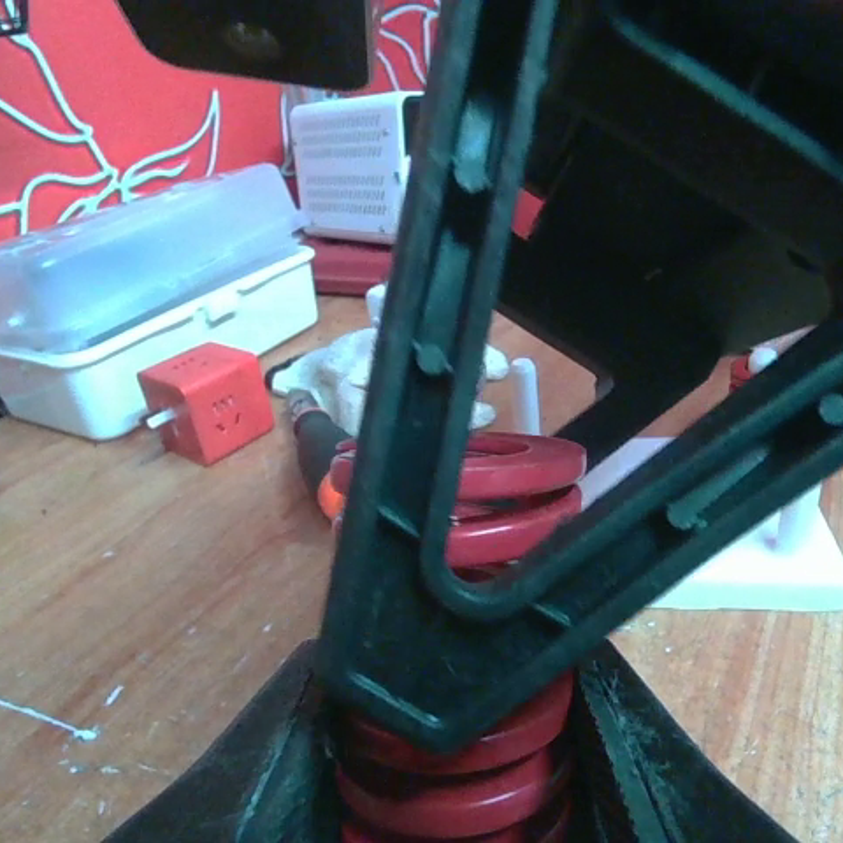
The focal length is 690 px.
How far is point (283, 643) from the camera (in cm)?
30.7
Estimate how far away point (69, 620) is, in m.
0.337
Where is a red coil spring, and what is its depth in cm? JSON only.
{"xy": [501, 791], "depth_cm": 7.5}
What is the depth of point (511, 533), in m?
0.073
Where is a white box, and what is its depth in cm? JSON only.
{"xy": [83, 394], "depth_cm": 47.6}
